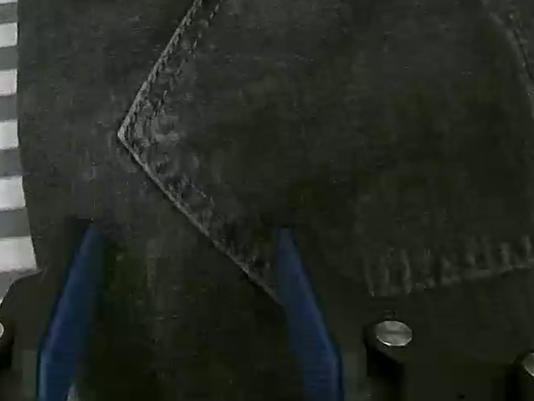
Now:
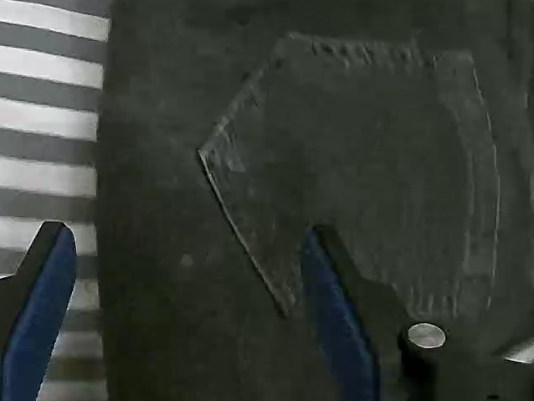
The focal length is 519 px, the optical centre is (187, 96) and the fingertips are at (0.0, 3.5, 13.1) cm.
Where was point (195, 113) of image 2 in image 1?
[107, 89]
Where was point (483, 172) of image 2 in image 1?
out of view
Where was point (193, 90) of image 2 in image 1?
[103, 66]
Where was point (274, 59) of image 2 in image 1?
[201, 0]
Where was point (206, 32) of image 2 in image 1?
[115, 0]
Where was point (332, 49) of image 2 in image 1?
out of view
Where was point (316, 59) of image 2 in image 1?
out of view
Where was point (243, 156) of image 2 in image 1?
[175, 121]
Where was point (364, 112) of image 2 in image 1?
[341, 28]
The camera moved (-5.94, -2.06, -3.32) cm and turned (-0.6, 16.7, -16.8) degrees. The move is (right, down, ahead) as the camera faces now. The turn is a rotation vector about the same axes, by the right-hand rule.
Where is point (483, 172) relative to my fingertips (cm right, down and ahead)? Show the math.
In image 1: out of view, so can't triangulate
Depth ≈ 22.1 cm
Right of the camera ≈ 14.4 cm
Down from the camera ≈ 3.7 cm
From the fingertips = (right, down, depth) − fingertips = (14.4, 3.7, 22.1) − (0.0, 3.5, 13.1) = (14.4, 0.2, 9.0) cm
Would the fingertips close on that exact spot? no
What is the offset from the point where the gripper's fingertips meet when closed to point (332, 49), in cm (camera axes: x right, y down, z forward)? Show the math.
In image 1: out of view, so can't triangulate
Depth ≈ 20.3 cm
Right of the camera ≈ 5.9 cm
Down from the camera ≈ -1.9 cm
From the fingertips = (right, down, depth) − fingertips = (5.9, -1.9, 20.3) − (0.0, 3.5, 13.1) = (5.9, -5.4, 7.2) cm
Would the fingertips close on that exact spot? no
